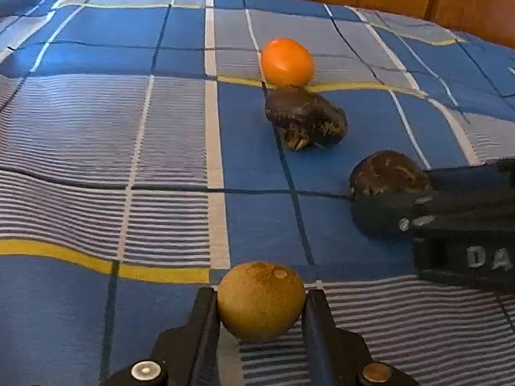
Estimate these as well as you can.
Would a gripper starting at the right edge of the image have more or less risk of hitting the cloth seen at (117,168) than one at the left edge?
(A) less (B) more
(A)
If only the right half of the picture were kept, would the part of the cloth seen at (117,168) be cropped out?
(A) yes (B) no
(A)
